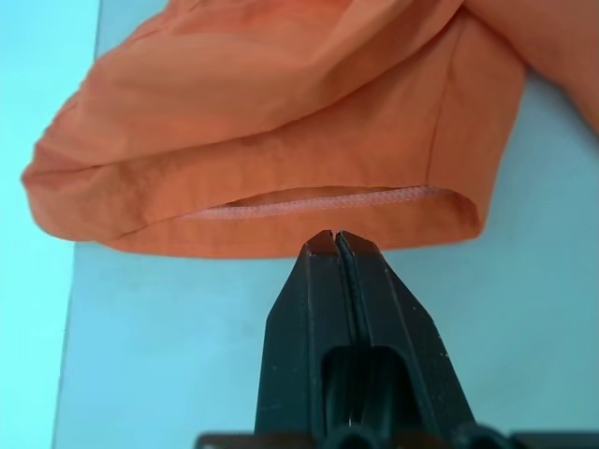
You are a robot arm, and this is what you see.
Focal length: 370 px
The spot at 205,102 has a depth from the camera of 142 millimetres.
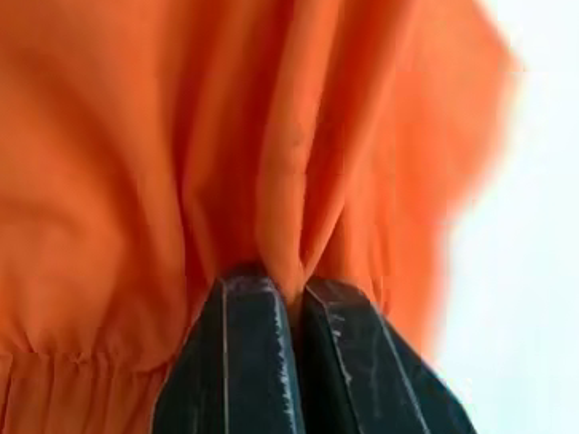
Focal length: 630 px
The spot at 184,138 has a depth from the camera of 97 millimetres.
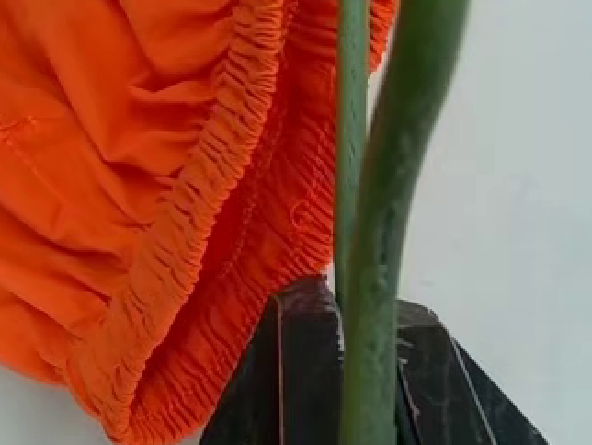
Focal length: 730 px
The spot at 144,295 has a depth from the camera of 114 millimetres.
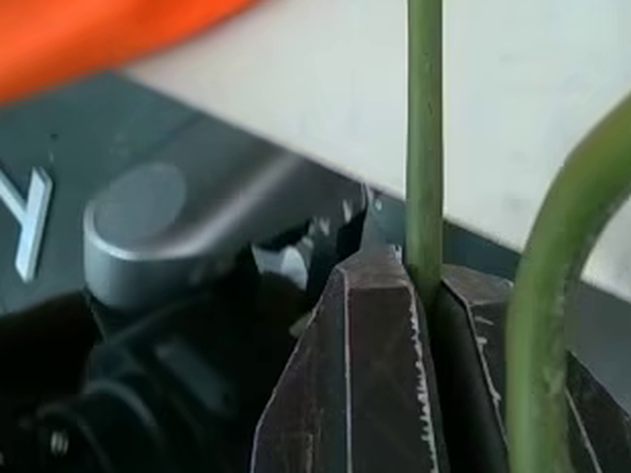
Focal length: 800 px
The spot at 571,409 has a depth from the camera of 65 millimetres.
